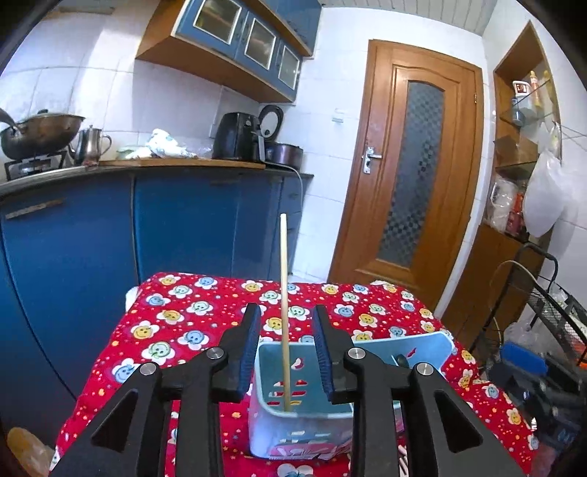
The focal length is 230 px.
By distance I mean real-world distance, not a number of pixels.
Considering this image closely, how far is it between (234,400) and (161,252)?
66.2 cm

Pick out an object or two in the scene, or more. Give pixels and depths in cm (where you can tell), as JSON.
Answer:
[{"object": "wooden chopstick", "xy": [284, 312]}, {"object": "wire rack", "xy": [557, 319]}, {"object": "wooden door", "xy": [414, 176], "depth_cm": 121.8}]

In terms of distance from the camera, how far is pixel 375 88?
3.715 ft

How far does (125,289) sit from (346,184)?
1.366 m

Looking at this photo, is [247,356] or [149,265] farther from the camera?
[149,265]

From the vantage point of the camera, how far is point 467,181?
3.494 feet

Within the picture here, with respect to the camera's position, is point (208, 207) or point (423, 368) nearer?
point (423, 368)

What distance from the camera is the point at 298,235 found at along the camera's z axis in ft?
5.486

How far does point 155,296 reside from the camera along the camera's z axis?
1.046 feet

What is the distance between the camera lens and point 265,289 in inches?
16.41

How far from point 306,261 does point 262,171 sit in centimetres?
89.6

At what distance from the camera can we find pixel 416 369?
0.063 metres

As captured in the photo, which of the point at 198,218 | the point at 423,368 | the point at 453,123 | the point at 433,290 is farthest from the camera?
the point at 433,290

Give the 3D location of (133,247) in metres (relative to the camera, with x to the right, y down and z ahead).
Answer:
(-0.422, -0.011, 0.514)

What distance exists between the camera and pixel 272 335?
30.4cm

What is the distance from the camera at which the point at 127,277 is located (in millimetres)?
513

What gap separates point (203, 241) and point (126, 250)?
0.314 metres

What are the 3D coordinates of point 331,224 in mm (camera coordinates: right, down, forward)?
(297, -191, 1547)
